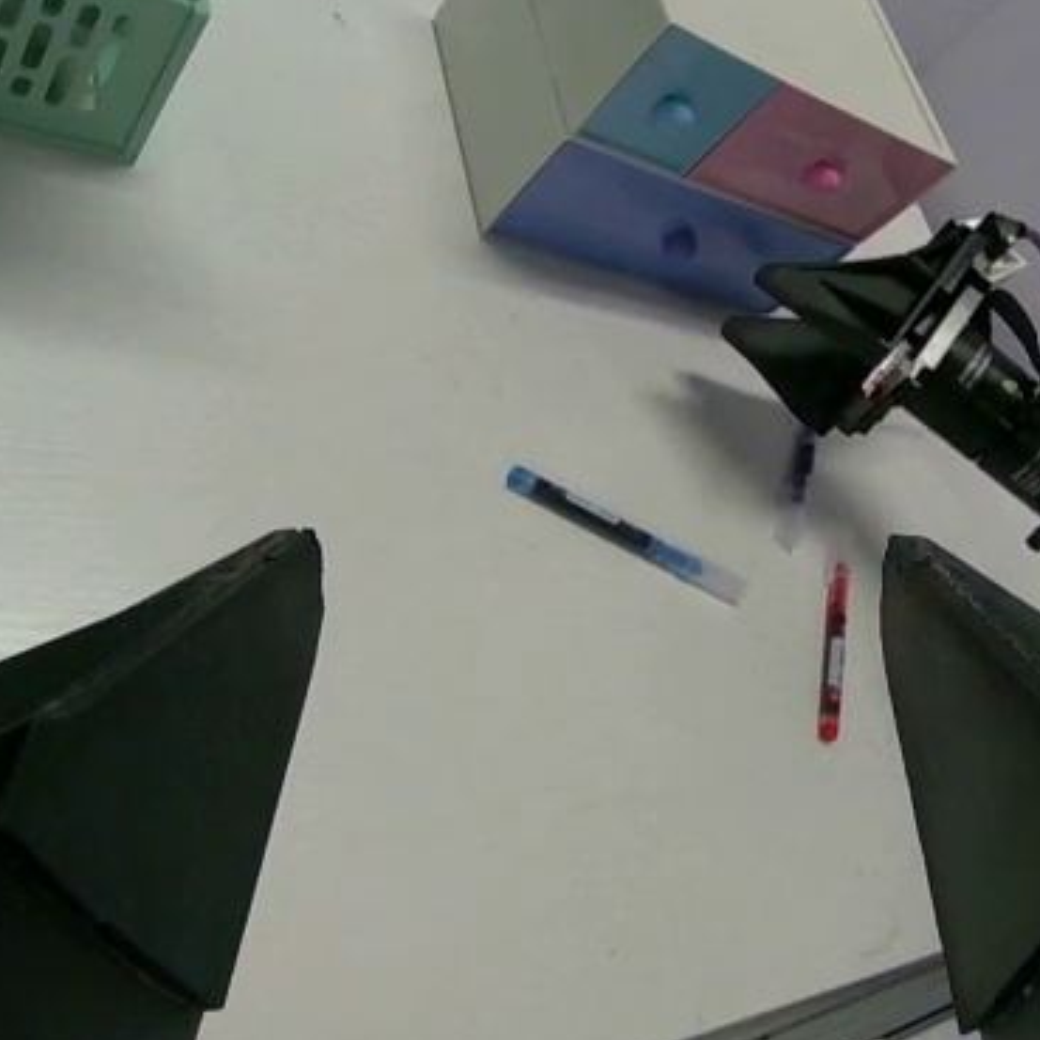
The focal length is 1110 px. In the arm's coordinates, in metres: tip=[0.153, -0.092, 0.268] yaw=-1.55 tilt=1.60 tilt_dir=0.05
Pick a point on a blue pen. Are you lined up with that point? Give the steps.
Blue pen: at (672, 559)
Spot straight below the gripper: (16, 980)
Gap right in the image ≈ 0.226 m
Gap up in the image ≈ 0.235 m
Image right, in the arm's axes = (cos(yaw), sin(yaw)) = (cos(-1.55), sin(-1.55)) = (0.021, -1.000)
Image up, in the arm's axes = (-sin(yaw), cos(yaw)) = (1.000, 0.021)
Move = gap right × image right + gap up × image up = 0.226 × (0.021, -1.000) + 0.235 × (1.000, 0.021) = (0.240, -0.221) m
Goal = tip + move = (0.153, -0.092) + (0.240, -0.221) = (0.393, -0.313) m
Length of the move = √(0.240² + (-0.221)²) = 0.326 m
Lined up (within 0.02 m)? 0.326 ≥ 0.02, so no
